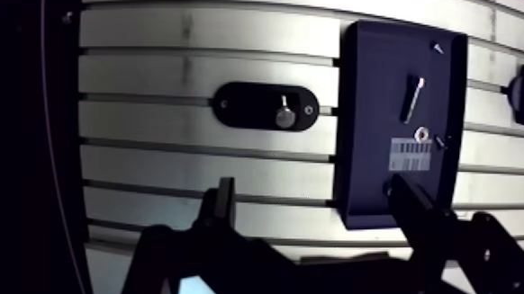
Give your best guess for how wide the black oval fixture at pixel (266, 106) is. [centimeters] Approximately 4.4 cm.
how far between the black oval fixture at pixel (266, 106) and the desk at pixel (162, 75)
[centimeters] Roughly 10.9 cm.
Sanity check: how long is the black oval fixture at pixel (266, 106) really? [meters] close to 0.108 m
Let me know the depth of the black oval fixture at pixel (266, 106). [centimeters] Around 33.2 cm.
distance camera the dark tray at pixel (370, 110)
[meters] It's roughly 0.335 m from the lens.
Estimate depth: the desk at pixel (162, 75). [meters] Maybe 0.336 m.
